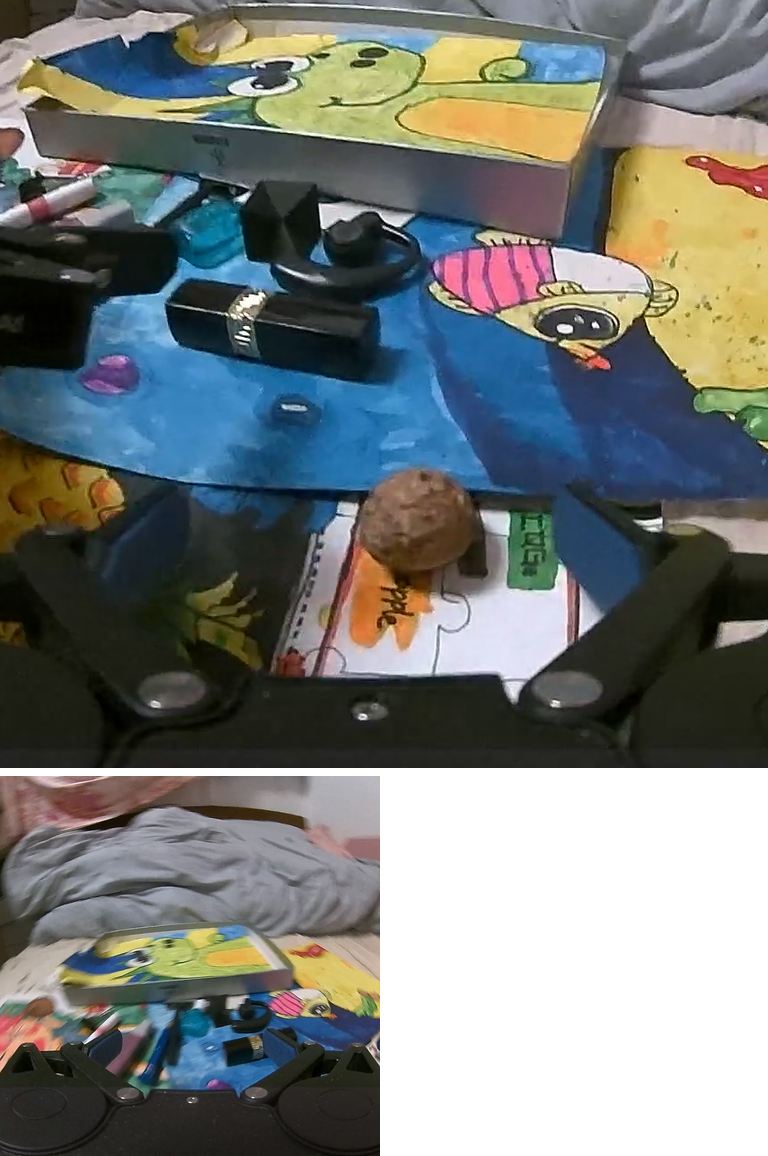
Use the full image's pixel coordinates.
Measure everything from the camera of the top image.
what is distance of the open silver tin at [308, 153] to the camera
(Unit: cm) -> 30.8cm.
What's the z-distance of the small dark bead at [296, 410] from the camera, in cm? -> 21.8cm.
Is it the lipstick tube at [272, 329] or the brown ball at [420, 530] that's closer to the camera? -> The brown ball.
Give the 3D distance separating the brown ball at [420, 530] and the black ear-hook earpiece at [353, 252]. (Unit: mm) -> 149mm.
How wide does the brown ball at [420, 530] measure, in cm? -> 2.7cm.
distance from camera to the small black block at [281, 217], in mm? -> 280mm.
